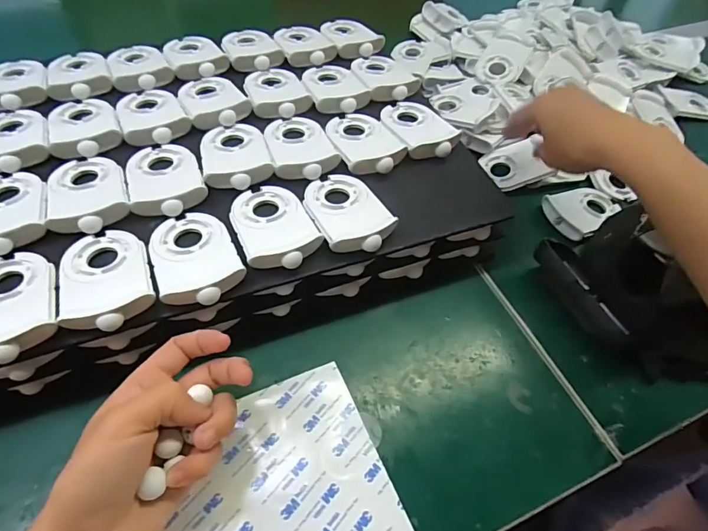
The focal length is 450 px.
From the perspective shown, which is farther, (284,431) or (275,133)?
(275,133)

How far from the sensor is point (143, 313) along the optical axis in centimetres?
30.7

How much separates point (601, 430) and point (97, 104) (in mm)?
526

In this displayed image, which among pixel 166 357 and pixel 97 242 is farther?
pixel 97 242

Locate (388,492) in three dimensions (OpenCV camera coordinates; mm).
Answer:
(23, 154, 303)

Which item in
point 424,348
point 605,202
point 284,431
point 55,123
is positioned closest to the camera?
point 284,431

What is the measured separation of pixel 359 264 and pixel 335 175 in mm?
85

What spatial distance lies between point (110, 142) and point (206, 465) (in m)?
0.297

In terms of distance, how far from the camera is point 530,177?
487 mm

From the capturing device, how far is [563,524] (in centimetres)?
87.1

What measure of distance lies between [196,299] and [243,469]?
0.398ft

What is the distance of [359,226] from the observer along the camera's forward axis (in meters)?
0.351

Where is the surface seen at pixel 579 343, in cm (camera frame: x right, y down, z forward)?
(19.0, 6.6, 37.8)

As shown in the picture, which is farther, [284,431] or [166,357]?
[284,431]

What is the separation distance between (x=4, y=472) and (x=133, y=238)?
0.175 metres

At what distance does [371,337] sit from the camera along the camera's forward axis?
37.4 centimetres

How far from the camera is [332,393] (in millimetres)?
343

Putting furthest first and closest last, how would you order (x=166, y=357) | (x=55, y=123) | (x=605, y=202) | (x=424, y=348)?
(x=605, y=202) > (x=55, y=123) > (x=424, y=348) > (x=166, y=357)

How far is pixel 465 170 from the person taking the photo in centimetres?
41.7

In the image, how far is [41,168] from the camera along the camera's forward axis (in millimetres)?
383

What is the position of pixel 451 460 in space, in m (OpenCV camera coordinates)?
(0.069, 0.139, 0.320)

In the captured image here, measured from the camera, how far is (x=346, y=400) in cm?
34.1

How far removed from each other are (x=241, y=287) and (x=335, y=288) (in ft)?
0.277
